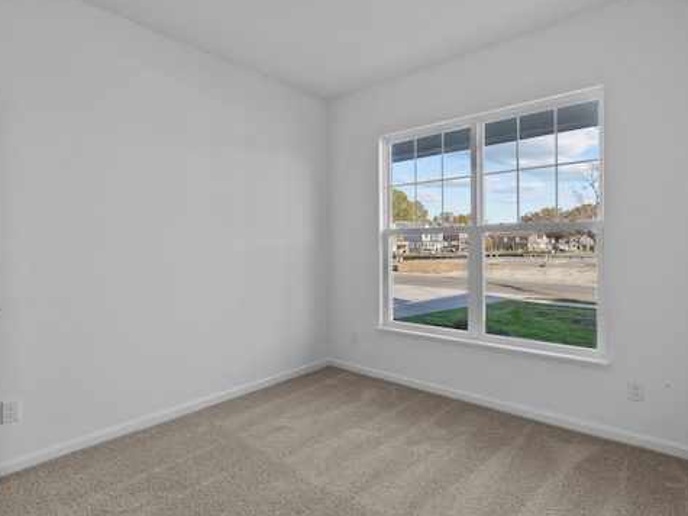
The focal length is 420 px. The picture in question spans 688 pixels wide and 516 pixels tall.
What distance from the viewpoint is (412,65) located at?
136 inches

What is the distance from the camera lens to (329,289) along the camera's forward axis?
434 centimetres

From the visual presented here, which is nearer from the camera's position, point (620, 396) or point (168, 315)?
point (620, 396)

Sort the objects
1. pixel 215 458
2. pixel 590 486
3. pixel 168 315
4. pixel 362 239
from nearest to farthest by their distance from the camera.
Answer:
1. pixel 590 486
2. pixel 215 458
3. pixel 168 315
4. pixel 362 239

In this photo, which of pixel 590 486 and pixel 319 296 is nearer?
pixel 590 486

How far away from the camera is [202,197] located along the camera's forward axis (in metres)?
3.28

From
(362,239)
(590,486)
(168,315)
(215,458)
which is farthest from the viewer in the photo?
(362,239)

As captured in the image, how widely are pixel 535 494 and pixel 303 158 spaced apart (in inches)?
127

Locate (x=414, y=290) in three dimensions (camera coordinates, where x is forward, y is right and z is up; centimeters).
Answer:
(387, 67, -30)

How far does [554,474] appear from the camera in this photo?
2245 mm

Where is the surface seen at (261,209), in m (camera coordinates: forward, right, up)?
(3.70, -0.72, 0.43)

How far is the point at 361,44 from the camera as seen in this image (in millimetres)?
3101

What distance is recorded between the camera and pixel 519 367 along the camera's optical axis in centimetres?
301

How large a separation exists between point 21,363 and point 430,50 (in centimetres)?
341

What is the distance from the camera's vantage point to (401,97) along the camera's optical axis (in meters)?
3.68

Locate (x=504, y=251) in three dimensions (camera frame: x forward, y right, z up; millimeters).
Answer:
(3233, 1269, 54)

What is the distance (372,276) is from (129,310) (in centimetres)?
203

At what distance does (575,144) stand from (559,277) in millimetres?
953

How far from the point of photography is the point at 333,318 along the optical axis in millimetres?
4323

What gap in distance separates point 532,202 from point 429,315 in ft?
4.41

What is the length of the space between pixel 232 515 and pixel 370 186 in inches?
111

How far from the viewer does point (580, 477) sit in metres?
2.21

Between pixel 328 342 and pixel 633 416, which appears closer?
pixel 633 416
